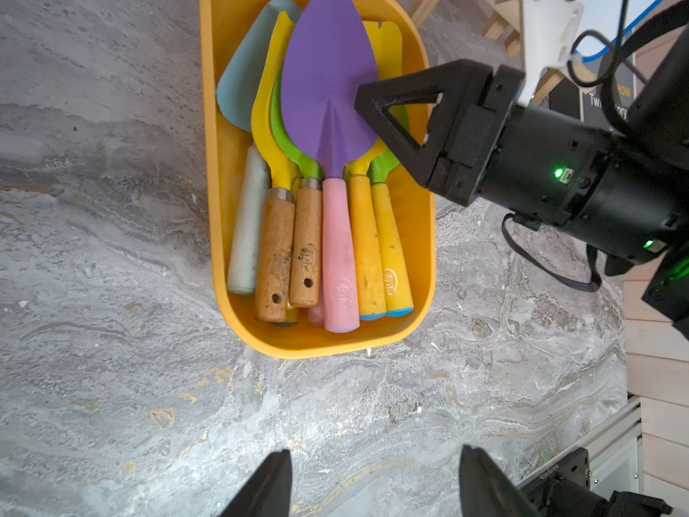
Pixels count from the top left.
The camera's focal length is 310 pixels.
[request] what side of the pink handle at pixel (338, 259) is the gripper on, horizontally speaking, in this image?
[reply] Right.
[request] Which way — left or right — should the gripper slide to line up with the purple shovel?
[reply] Left.
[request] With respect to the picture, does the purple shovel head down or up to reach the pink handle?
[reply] Down.
